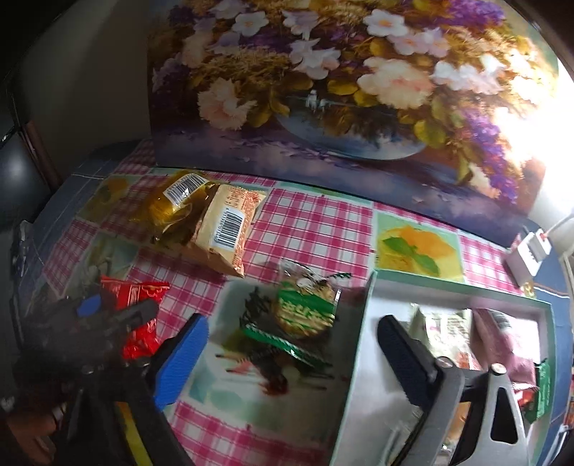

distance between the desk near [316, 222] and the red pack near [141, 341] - 20.6 cm.
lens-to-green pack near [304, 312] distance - 16.0 cm.
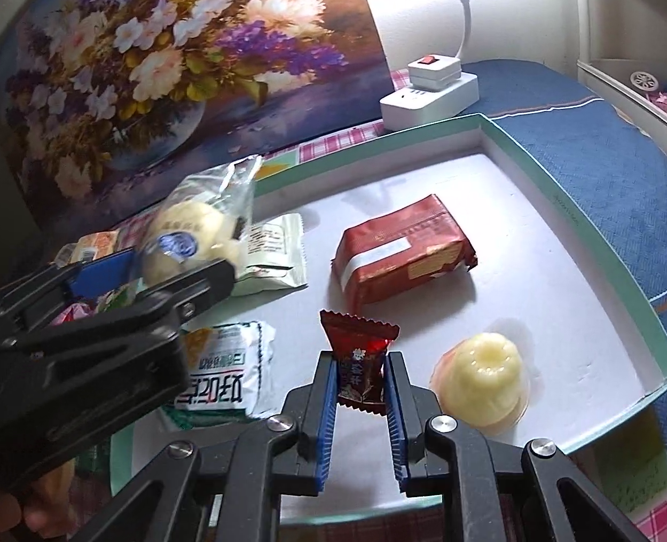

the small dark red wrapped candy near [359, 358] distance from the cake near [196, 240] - 9.0 cm.
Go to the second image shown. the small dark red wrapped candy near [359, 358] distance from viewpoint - 11.1 cm.
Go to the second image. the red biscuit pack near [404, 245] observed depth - 16.8 cm.
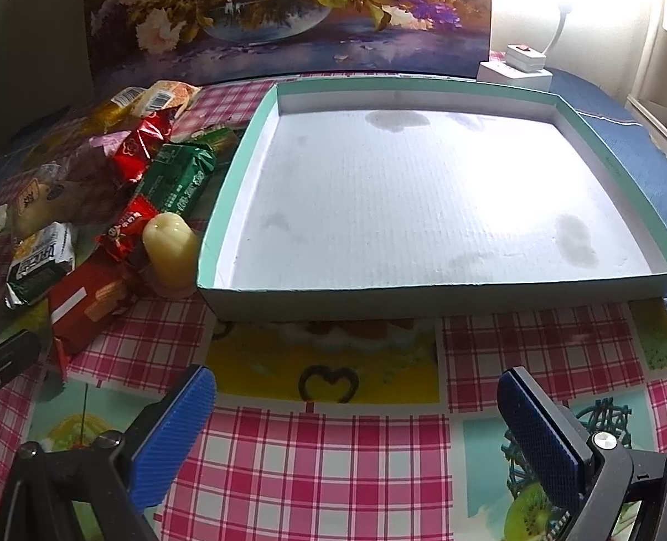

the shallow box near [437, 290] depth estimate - 14.1 cm.
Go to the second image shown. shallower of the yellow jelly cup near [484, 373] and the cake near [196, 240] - The yellow jelly cup.
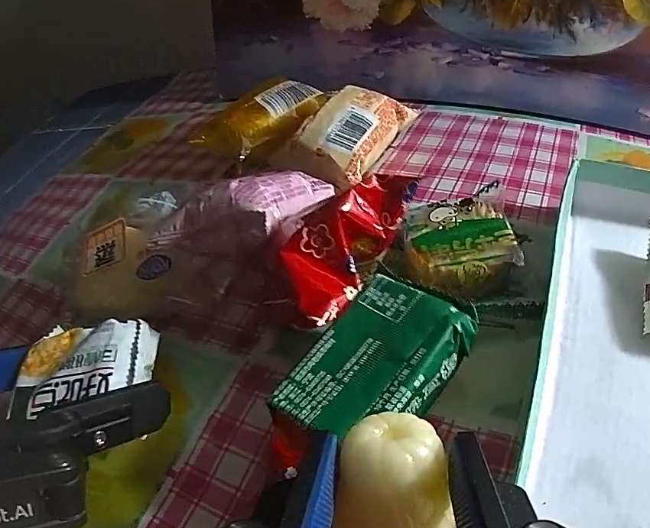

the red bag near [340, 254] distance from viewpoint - 18.0 cm.
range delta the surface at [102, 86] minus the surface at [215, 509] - 57.3 cm.
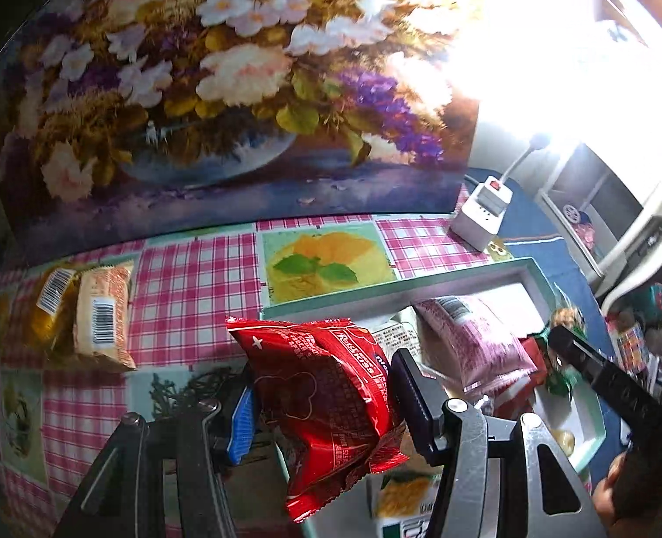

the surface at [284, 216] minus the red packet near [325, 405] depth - 18.4 cm.
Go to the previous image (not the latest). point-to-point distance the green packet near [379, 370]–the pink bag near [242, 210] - 9.0 cm.
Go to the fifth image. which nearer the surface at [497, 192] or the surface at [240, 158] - The surface at [240, 158].
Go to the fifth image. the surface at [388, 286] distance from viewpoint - 20.2 cm.
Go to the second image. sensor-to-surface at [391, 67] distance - 39.5 cm.
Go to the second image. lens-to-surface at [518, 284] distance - 16.0 cm.
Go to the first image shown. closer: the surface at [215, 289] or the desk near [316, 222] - The surface at [215, 289].
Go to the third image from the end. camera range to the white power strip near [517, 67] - 30.9 cm.
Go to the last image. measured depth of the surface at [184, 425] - 5.8 cm.
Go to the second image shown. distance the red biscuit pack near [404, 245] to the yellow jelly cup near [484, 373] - 8.2 cm.
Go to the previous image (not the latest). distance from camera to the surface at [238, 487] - 16.5 cm.
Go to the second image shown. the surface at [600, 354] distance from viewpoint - 11.9 cm.
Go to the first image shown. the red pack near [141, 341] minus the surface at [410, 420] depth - 2.8 cm.
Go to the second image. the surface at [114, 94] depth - 29.2 cm.
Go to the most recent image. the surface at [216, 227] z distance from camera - 25.6 cm.
